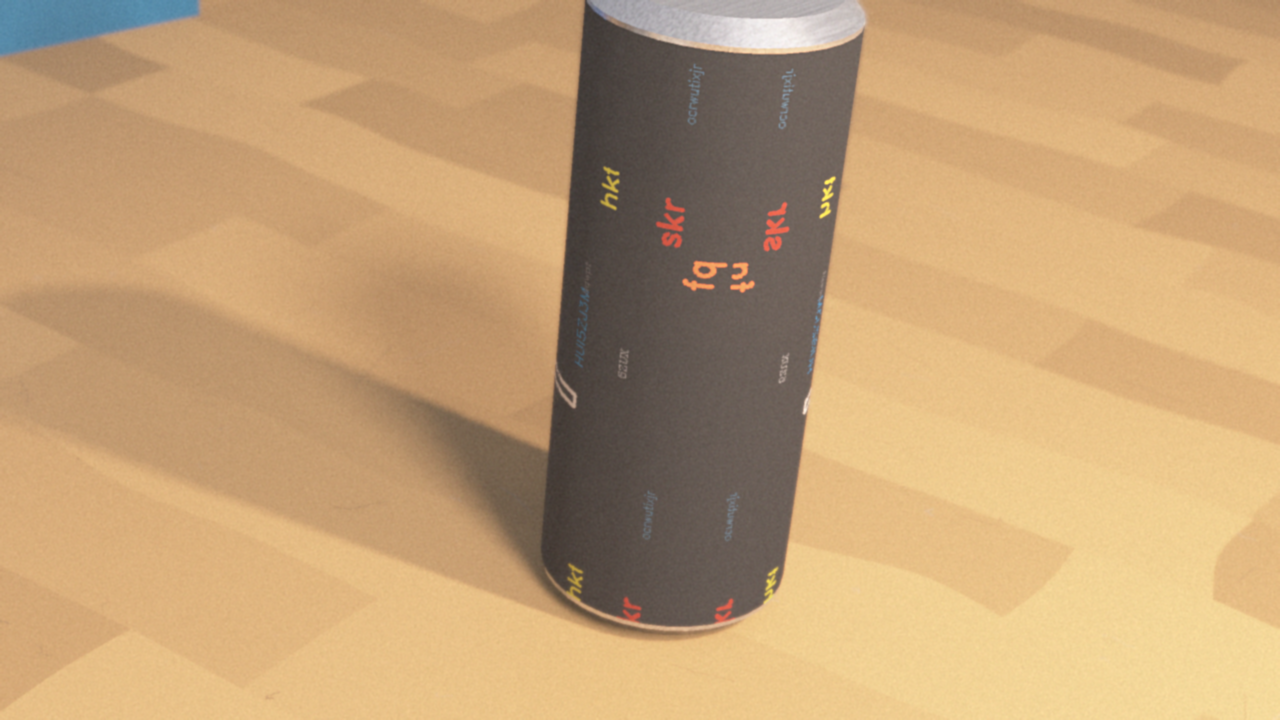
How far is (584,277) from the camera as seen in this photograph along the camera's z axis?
0.383 m

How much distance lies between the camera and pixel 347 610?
1.344ft

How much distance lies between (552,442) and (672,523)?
3.3 centimetres

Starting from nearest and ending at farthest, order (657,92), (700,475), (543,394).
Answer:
(657,92), (700,475), (543,394)

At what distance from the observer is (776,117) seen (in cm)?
35.6

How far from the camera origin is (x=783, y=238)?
1.214 feet

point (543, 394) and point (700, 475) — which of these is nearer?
point (700, 475)

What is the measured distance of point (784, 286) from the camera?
14.80 inches

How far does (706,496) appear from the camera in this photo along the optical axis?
39.2 cm

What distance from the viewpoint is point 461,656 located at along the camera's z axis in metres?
0.399

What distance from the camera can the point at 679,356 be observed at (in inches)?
14.85

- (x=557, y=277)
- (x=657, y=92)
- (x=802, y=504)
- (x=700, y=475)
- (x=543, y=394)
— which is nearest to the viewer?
(x=657, y=92)

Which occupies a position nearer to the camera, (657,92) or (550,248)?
(657,92)

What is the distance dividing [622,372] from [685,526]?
3.6cm

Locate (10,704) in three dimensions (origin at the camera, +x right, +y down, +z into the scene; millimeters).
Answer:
(-119, 65, 373)

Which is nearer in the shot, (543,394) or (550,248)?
(543,394)

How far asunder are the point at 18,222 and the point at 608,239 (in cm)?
25.3

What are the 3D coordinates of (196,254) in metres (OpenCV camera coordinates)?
(-0.124, -0.030, 0.552)

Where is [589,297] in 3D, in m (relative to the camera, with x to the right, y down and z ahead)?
(-0.010, -0.012, 0.383)

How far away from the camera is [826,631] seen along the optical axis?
1.373 feet

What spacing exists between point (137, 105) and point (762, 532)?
1.083ft

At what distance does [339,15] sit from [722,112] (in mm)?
421

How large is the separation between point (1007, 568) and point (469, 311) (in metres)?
0.169
